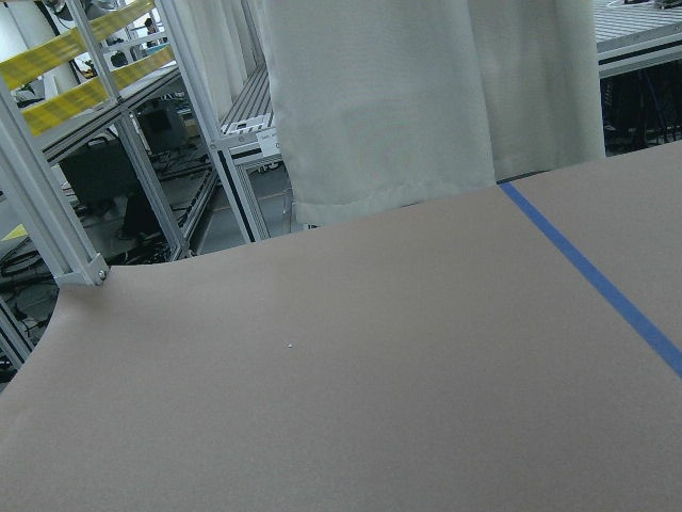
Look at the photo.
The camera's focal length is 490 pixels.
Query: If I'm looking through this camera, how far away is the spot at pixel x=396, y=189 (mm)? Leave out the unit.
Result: 1045
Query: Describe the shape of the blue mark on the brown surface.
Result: It is a long, straight, narrow strip.
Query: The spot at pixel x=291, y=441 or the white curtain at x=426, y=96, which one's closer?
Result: spot at pixel x=291, y=441
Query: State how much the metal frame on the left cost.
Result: I can't tell the cost of the metal frame from the photo.
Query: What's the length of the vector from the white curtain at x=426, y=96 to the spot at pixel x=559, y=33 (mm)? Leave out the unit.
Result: 249
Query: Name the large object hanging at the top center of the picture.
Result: A white curtain
